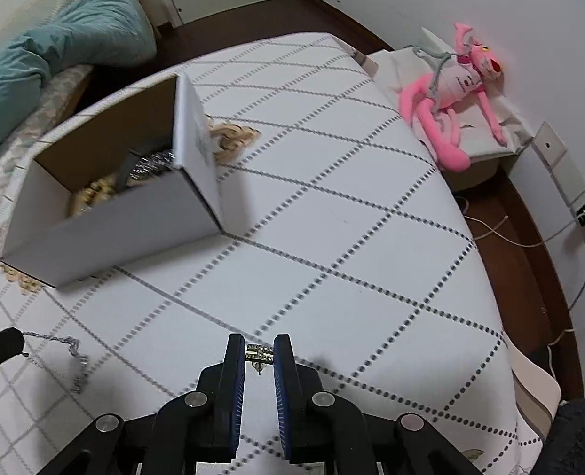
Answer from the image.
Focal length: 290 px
Would you say the round table at pixel <355, 241> or the pink plush toy at pixel <454, 91> is farther from the camera? Use a full sentence.
Comparing how far the round table at pixel <355, 241> and the pink plush toy at pixel <454, 91> are from the camera, the farther is the pink plush toy.
Need depth of the small gold earring at pixel <259, 355> from the camera. (in centimeters) Use a full sentence.
The small gold earring at pixel <259, 355> has a depth from the camera of 12.2 cm.
What distance separates pixel <153, 306> from the camera? (in centimeters) Use a full sentence.
From the lens, pixel <153, 306> is about 18.2 cm away.
Tell me how far into the scene pixel <93, 51> sits, measured from the camera. (in centimeters) Use a full sentence.
From where the picture was taken, pixel <93, 51> is about 61.0 cm away.
Hey, which is nearer the camera, pixel <77, 235> or pixel <84, 201>? Use a full sentence.
Comparing how far pixel <77, 235> and pixel <84, 201> are from the camera, the nearer is pixel <77, 235>.
